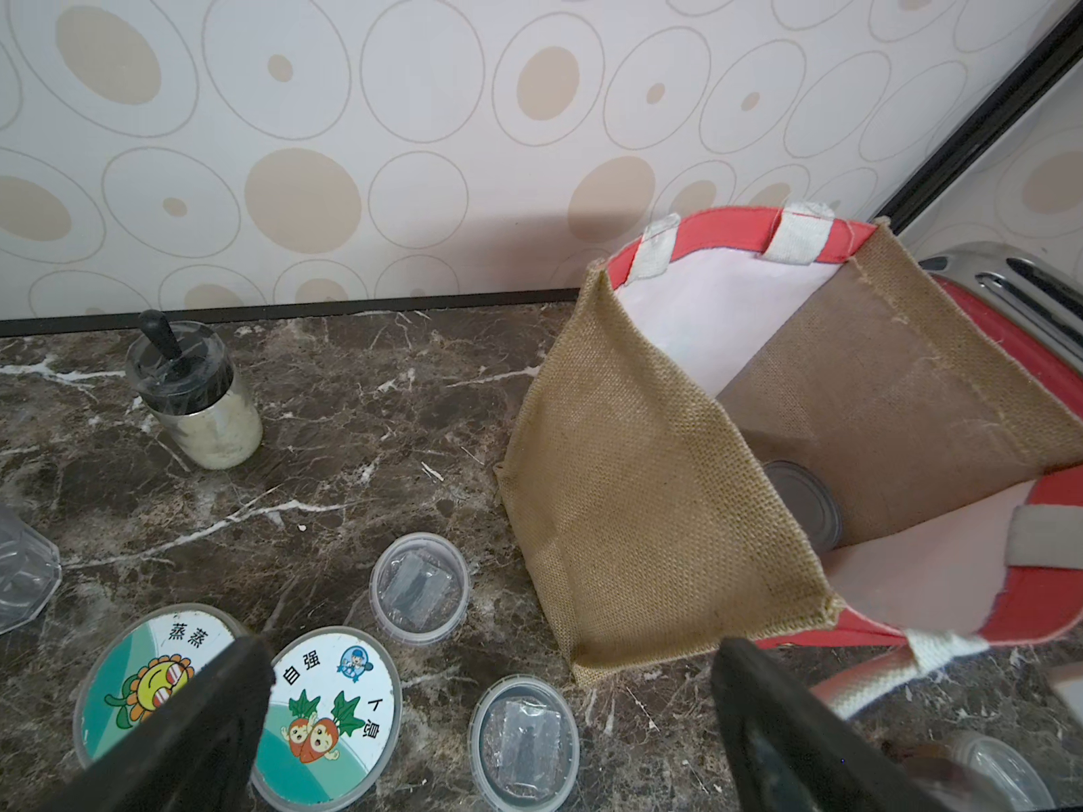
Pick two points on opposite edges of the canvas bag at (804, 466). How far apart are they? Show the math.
Real size ≈ 24.9 cm
Endpoints: (708, 211), (888, 688)
Size in pixels = √((888 - 708)² + (688 - 211)²) = 510 px
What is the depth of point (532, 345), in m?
0.524
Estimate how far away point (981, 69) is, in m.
0.492
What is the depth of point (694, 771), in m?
0.339
